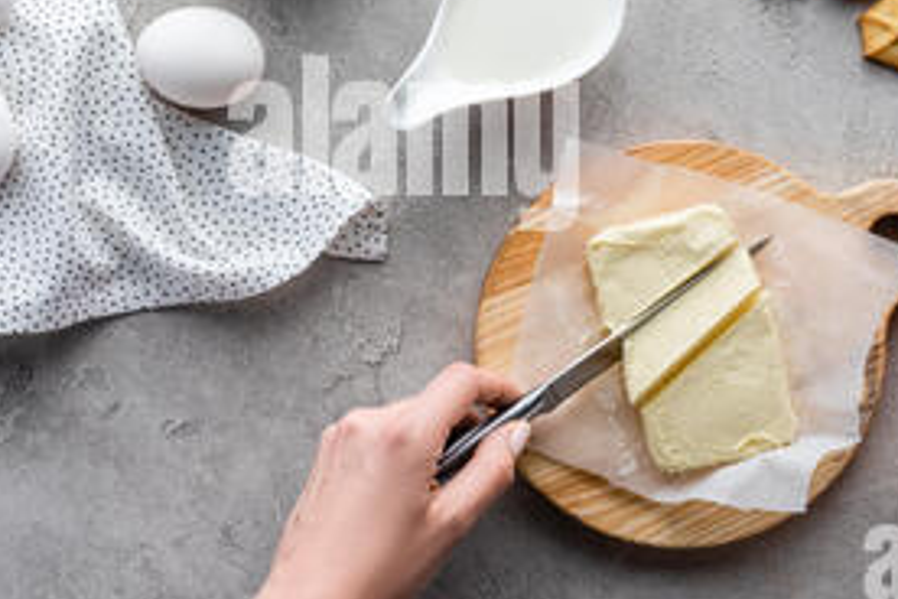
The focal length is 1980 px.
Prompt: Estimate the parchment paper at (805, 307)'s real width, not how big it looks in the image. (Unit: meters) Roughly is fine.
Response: 0.15 m

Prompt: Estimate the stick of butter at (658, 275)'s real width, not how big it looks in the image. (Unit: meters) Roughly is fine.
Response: 0.07 m

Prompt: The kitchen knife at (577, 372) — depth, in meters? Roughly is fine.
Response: 0.89 m

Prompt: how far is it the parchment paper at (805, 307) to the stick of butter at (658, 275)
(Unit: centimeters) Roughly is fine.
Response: 7 cm

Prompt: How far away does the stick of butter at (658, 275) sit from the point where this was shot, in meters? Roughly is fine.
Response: 0.90 m

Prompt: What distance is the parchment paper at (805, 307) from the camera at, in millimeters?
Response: 912 mm

